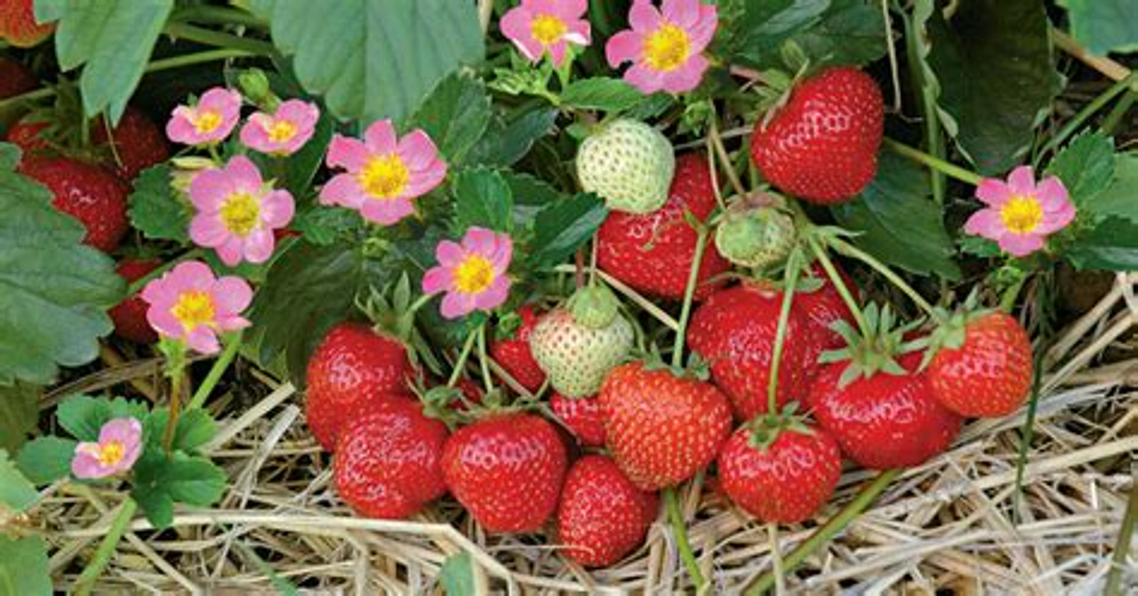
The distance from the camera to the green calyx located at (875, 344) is 67 centimeters.
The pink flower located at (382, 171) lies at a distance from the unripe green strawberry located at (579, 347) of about 6 centimeters.
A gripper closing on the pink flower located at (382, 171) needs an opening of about 3 centimeters.
